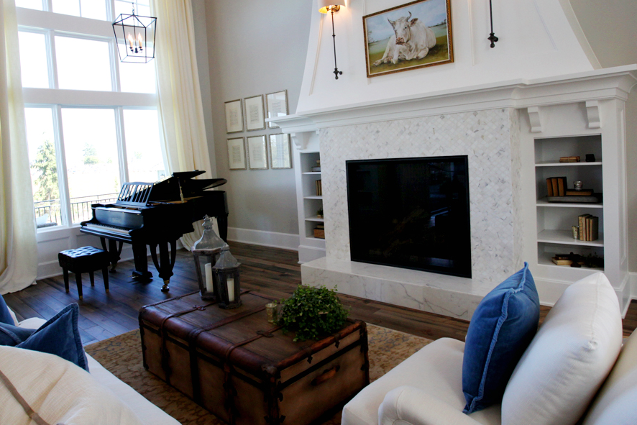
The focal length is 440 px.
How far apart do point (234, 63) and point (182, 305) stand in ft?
15.8

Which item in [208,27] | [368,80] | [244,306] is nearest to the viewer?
[244,306]

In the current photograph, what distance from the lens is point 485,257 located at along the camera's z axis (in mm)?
3860

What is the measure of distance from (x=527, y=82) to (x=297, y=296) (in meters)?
2.49

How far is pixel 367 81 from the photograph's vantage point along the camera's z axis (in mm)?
4495

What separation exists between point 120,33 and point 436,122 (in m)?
4.27

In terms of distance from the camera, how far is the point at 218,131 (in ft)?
23.1

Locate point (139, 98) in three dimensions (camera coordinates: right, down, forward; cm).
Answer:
(-264, -167, 617)

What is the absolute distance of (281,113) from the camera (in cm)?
606

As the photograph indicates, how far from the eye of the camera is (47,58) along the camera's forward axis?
5.32m

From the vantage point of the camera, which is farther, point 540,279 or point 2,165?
point 2,165

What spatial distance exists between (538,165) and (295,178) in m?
3.20

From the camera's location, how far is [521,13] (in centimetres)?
358

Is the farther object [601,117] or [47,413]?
[601,117]

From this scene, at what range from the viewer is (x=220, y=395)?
2305 millimetres

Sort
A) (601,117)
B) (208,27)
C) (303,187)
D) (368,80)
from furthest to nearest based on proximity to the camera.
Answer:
(208,27), (303,187), (368,80), (601,117)

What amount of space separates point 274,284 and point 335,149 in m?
1.59

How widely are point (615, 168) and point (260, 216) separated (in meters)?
4.56

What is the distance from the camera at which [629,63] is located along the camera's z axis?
3.57 m

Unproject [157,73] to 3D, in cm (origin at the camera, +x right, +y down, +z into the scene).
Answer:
(-239, -206, 622)

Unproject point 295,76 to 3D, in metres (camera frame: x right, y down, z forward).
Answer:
(-0.33, -1.87, 5.86)

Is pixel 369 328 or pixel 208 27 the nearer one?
pixel 369 328

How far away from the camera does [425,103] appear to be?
3.91 m
